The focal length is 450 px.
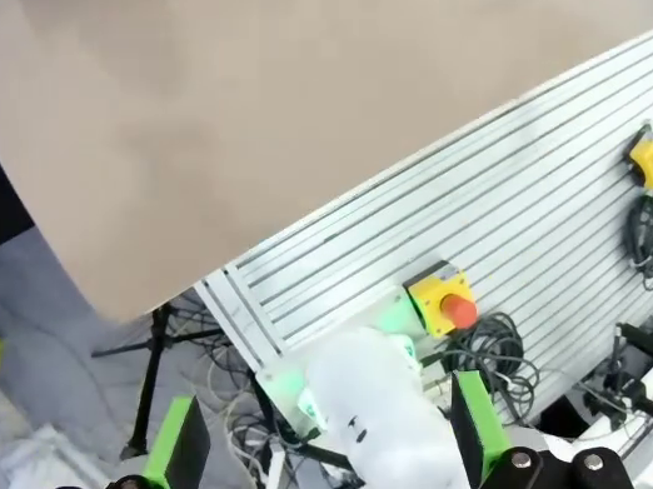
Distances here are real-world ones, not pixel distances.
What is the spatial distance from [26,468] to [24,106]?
157.2 centimetres

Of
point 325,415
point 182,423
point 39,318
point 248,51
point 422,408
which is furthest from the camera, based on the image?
point 39,318

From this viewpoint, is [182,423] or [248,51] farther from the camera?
[248,51]

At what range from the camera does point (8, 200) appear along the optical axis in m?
0.763

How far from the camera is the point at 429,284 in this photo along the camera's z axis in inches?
23.80

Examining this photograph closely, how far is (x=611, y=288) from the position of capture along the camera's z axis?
2.519 ft

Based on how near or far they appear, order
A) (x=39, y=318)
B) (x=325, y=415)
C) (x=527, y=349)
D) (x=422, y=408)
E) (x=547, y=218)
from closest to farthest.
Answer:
1. (x=422, y=408)
2. (x=325, y=415)
3. (x=547, y=218)
4. (x=527, y=349)
5. (x=39, y=318)

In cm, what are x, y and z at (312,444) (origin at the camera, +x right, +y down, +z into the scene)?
(-2.2, 30.4, 64.4)

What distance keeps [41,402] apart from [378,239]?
137.8 cm

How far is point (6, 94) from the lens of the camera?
32.9 centimetres

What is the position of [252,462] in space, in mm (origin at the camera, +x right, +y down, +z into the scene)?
(-281, 819, 1562)

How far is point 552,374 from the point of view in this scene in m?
0.778

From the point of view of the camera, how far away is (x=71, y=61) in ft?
1.118

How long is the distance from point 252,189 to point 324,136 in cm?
8.4

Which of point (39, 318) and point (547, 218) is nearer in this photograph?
point (547, 218)

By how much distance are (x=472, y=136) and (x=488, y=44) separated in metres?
0.189

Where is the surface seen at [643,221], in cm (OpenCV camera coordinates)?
(60.4, -5.1, 71.8)

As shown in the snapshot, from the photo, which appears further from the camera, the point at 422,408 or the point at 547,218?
the point at 547,218

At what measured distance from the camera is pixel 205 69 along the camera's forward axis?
37.7 centimetres

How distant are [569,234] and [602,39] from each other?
346mm

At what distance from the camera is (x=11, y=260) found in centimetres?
117.2

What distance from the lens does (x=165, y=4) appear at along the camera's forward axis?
1.152 ft

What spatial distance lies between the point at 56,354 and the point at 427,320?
1.251m
